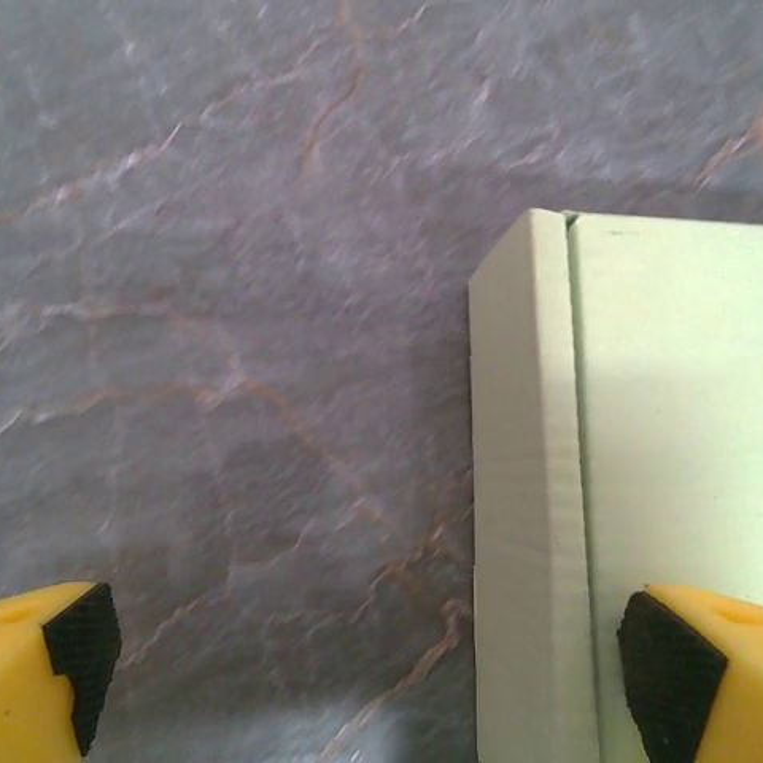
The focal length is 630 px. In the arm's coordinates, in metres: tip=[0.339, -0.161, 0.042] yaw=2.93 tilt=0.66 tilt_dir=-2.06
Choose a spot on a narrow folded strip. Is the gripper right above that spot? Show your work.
Narrow folded strip: at (522, 509)
Spot straight below the gripper: (338, 584)
Offset right in the image ≈ 0.028 m
Offset up in the image ≈ 0.015 m
Image right, in the arm's axes = (cos(yaw), sin(yaw)) = (cos(2.93), sin(2.93)) = (-0.978, 0.210)
Image up, in the arm's axes = (-sin(yaw), cos(yaw)) = (-0.210, -0.978)
Move = offset right * image right + offset up * image up = 0.028 * (-0.978, 0.210) + 0.015 * (-0.210, -0.978) = (-0.031, -0.009) m
Goal = tip + move = (0.339, -0.161) + (-0.031, -0.009) = (0.308, -0.170) m
Length of the move = sqrt((-0.031)^2 + (-0.009)^2) = 0.032 m
Lined up (within 0.02 m)? 0.032 >= 0.02, so no
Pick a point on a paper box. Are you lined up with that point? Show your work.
Paper box: at (704, 477)
Spot straight below the gripper: (338, 584)
Offset right in the image ≈ 0.056 m
Offset up in the image ≈ 0.020 m
Image right, in the arm's axes = (cos(yaw), sin(yaw)) = (cos(2.93), sin(2.93)) = (-0.978, 0.210)
Image up, in the arm's axes = (-sin(yaw), cos(yaw)) = (-0.210, -0.978)
Move = offset right * image right + offset up * image up = 0.056 * (-0.978, 0.210) + 0.020 * (-0.210, -0.978) = (-0.059, -0.008) m
Goal = tip + move = (0.339, -0.161) + (-0.059, -0.008) = (0.280, -0.169) m
Length of the move = sqrt((-0.059)^2 + (-0.008)^2) = 0.060 m
Lined up (within 0.02 m)? 0.060 >= 0.02, so no
